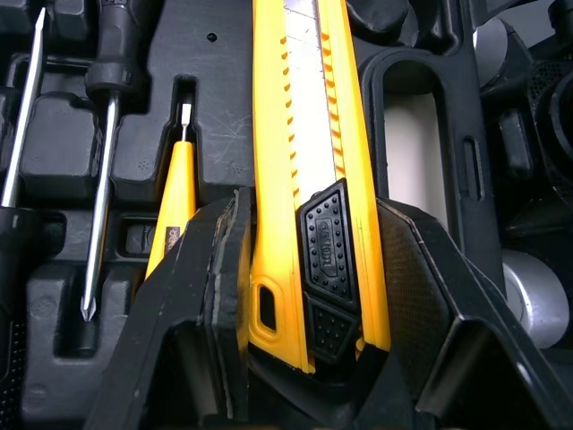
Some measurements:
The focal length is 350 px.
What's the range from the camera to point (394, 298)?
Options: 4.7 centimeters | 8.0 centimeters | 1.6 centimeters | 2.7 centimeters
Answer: 8.0 centimeters
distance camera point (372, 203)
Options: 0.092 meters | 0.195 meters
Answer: 0.092 meters
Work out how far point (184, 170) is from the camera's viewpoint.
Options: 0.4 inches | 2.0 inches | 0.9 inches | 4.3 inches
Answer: 4.3 inches
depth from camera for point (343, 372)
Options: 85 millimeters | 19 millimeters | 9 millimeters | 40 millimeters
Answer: 85 millimeters
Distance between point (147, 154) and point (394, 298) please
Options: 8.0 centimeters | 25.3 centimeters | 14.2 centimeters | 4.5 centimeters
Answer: 8.0 centimeters
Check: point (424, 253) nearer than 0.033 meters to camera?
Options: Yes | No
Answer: No
